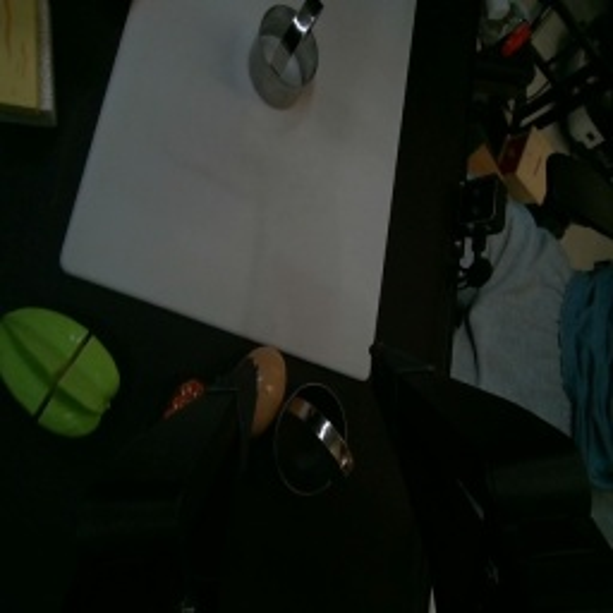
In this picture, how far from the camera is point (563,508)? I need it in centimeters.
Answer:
I'd say 7.1 cm.
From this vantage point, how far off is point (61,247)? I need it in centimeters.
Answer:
Approximately 24.8 cm.
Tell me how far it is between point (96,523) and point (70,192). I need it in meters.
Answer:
Estimated: 0.239 m.
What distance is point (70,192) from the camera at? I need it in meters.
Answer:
0.253 m, roughly.
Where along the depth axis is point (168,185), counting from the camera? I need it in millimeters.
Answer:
I'd say 283 mm.
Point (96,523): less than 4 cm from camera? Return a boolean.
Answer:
false
